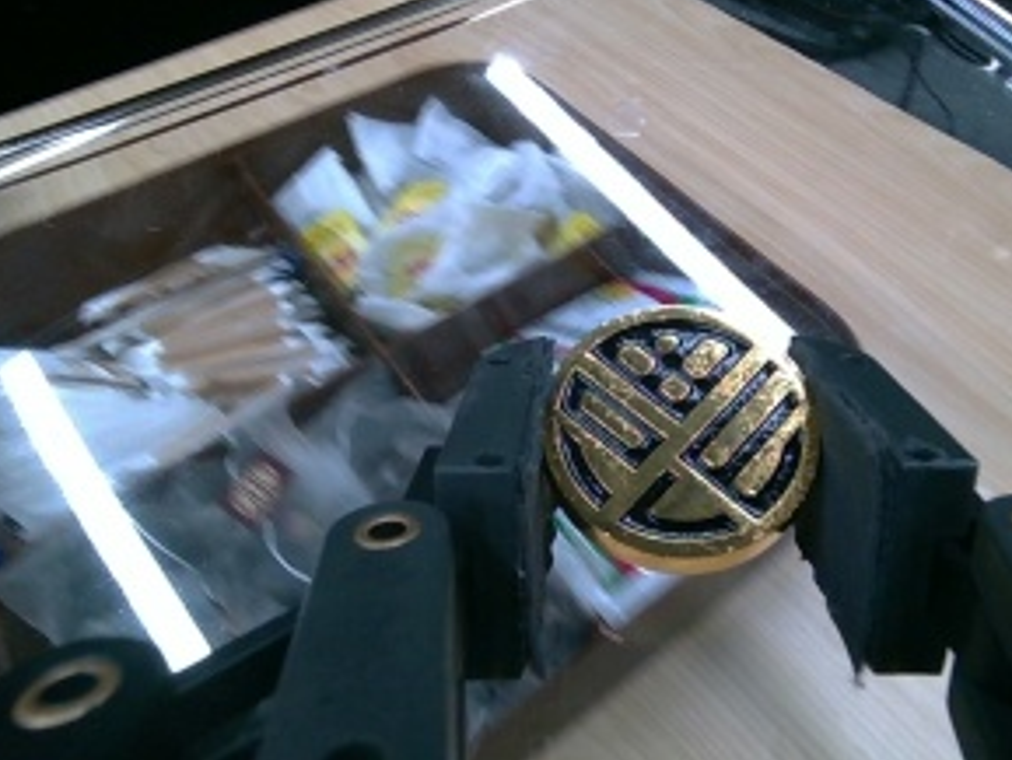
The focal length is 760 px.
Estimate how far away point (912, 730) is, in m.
0.237
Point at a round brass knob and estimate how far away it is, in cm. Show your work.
Pixel: (681, 439)
Endpoints: (560, 368), (791, 514)
Span in pixels = √((791 - 560)² + (514 - 368)²) = 273 px
Actual span ≈ 3.3 cm
Distance = focal length · actual span / span in pixels = 760 · 3.3 / 273 = 9.2 cm
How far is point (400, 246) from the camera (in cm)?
29.2
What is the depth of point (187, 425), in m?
0.239
